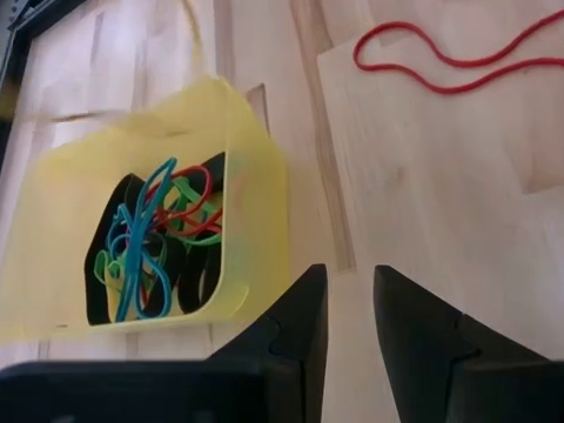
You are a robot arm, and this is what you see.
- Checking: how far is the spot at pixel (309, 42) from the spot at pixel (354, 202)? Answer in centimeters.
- approximately 13.3 cm
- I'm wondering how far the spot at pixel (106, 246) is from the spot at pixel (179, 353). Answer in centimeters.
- approximately 10.4 cm
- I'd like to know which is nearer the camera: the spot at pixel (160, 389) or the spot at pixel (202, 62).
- the spot at pixel (160, 389)
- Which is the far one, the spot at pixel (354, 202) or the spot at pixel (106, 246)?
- the spot at pixel (106, 246)
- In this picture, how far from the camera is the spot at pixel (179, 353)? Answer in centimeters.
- approximately 24.4 cm
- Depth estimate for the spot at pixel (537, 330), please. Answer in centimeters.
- approximately 14.7 cm
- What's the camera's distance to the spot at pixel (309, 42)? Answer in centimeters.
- approximately 27.3 cm
